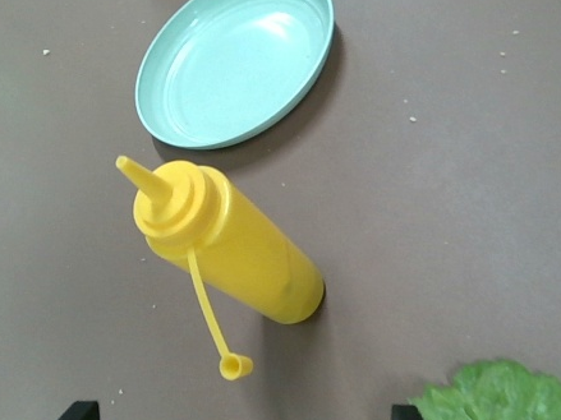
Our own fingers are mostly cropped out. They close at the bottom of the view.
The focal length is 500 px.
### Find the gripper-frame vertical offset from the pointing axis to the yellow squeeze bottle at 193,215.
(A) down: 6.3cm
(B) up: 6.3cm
B

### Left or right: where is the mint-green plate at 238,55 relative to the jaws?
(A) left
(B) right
A

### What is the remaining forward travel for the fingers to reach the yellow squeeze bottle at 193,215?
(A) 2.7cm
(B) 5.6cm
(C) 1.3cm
B

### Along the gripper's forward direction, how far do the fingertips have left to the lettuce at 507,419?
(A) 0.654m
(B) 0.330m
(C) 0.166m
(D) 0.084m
D

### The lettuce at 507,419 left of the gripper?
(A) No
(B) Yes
A

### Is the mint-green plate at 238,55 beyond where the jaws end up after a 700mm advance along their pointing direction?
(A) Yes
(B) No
B

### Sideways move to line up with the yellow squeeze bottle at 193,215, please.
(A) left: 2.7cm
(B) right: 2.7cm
A

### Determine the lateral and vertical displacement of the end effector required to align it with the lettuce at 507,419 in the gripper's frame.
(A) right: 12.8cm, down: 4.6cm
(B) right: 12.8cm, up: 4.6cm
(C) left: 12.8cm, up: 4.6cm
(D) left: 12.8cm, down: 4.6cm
A

